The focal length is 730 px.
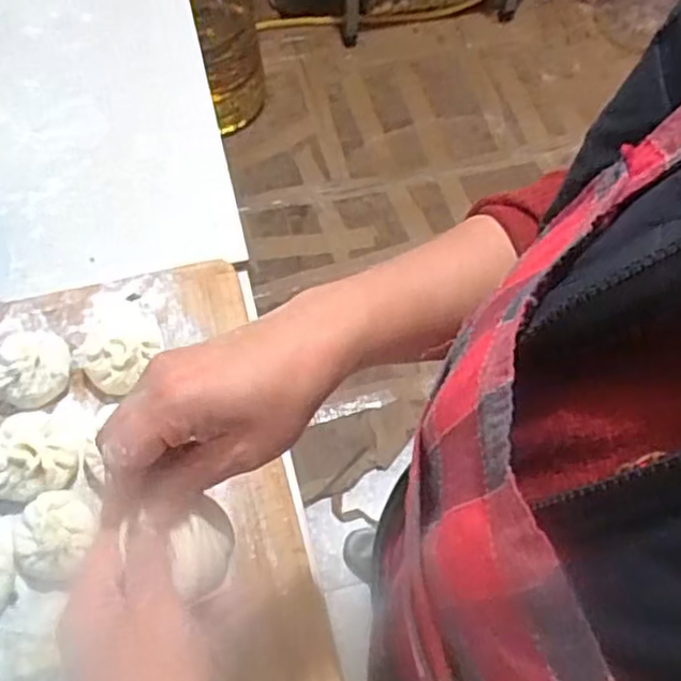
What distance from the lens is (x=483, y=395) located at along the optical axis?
0.230m

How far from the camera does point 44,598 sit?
548 millimetres

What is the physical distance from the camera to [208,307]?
2.230 feet

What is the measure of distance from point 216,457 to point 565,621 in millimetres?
178

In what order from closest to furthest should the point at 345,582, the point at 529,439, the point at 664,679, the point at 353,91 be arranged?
the point at 664,679
the point at 529,439
the point at 345,582
the point at 353,91

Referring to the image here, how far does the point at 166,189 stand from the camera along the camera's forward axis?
751 mm

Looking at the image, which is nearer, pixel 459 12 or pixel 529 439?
pixel 529 439

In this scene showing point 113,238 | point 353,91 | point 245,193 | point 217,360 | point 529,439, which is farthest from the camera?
point 353,91

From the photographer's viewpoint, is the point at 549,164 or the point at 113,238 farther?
the point at 549,164

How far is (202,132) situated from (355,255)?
0.959 meters

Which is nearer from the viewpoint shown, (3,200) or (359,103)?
(3,200)

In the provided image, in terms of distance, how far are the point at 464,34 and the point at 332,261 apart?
0.814 metres

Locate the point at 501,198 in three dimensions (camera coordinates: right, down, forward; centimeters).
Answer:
(9.0, -7.9, 41.4)

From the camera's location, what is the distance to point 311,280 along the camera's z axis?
169.2 centimetres

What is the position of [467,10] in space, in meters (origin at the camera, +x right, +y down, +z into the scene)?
(0.350, -0.915, 2.077)

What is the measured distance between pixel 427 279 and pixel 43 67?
67.6 centimetres

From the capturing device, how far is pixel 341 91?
2.031m

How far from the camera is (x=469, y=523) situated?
0.225 m

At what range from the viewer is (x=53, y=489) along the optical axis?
0.572 metres

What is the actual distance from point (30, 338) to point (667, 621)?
576 millimetres

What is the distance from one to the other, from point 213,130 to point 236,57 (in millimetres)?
1138

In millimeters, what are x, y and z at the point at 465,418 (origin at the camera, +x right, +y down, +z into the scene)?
(41, 26, 240)

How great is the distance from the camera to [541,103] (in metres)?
1.963
